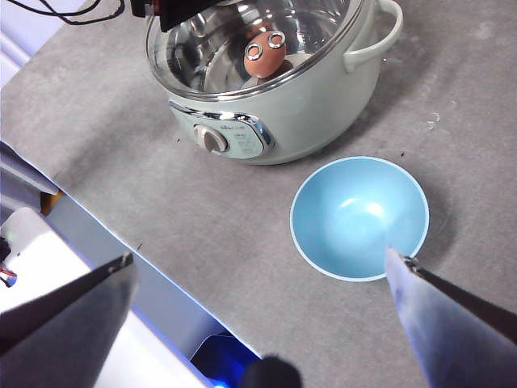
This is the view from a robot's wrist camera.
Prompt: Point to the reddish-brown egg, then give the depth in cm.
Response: (264, 59), 41.7cm

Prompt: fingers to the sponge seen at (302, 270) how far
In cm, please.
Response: Sponge not visible.

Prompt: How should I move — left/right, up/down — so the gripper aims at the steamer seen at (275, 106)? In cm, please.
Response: right by 1.0, up by 2.6

